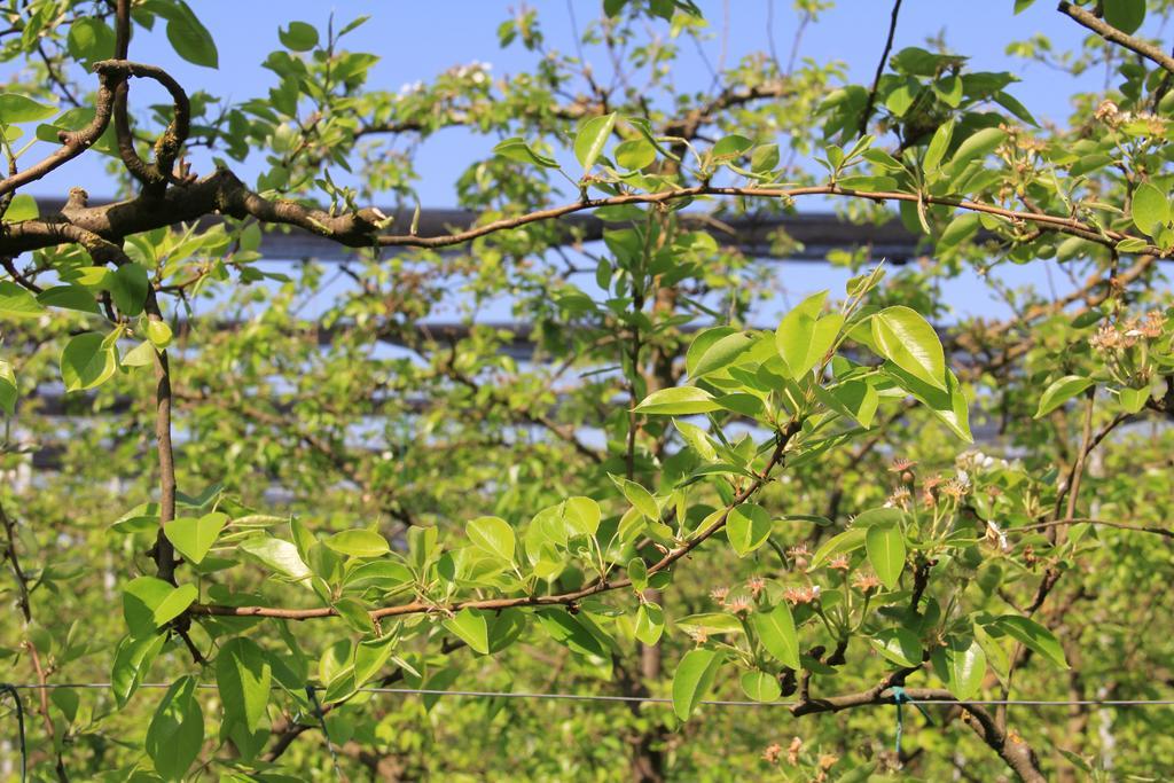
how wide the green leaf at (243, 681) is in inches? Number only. 1.5
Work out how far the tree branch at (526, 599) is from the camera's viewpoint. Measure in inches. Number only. 43.8
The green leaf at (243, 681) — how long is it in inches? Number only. 2.5
